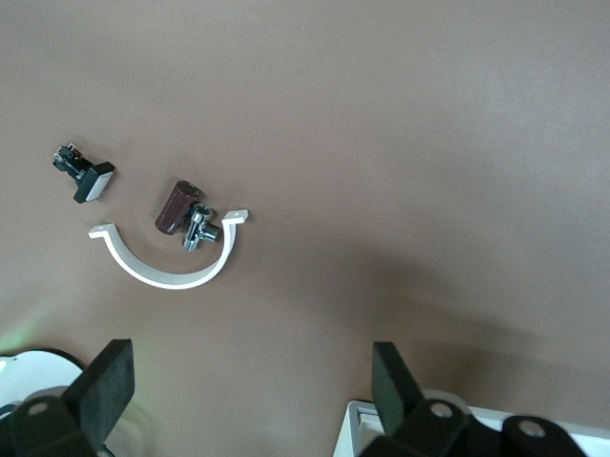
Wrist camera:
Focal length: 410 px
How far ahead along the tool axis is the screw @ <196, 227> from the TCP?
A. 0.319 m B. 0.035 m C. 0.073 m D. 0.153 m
A. 0.319 m
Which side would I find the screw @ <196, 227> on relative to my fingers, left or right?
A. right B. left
B. left
